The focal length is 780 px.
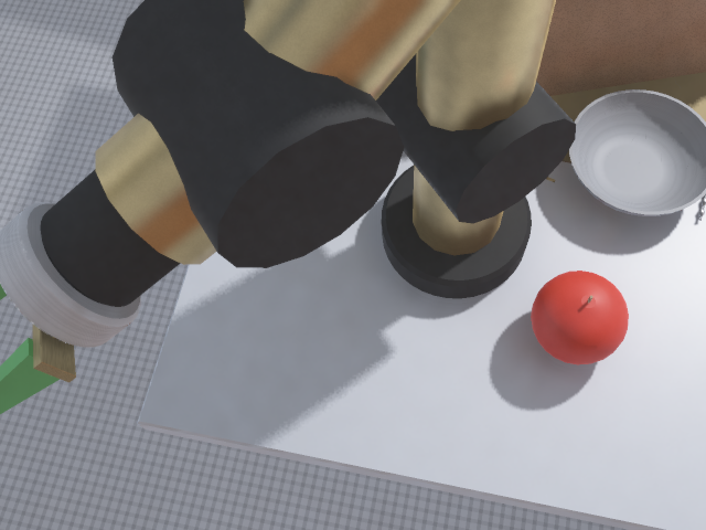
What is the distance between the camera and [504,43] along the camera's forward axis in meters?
0.42

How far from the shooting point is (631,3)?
2.147 ft

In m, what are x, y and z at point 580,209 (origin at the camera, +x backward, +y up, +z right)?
(-0.710, 0.051, 0.208)

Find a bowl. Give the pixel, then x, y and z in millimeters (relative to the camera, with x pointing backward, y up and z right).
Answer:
(641,152), at (-723, 104, 268)

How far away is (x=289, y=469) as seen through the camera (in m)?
1.50

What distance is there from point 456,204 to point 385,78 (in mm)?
172

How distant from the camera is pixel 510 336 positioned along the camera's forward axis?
0.66 metres

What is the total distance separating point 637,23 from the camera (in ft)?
2.23

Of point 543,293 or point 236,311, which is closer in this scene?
point 543,293

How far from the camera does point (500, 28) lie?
40.4cm

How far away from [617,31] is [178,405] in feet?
1.64

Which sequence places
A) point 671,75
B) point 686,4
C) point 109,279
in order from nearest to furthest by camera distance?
point 109,279 → point 686,4 → point 671,75

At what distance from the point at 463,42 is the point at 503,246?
0.893 feet

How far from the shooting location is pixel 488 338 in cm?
66.4

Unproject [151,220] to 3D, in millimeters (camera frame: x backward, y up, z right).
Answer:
(-358, 21, -93)

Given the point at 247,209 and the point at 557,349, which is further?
the point at 557,349

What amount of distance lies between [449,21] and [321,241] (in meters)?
0.14

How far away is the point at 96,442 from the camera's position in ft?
5.07
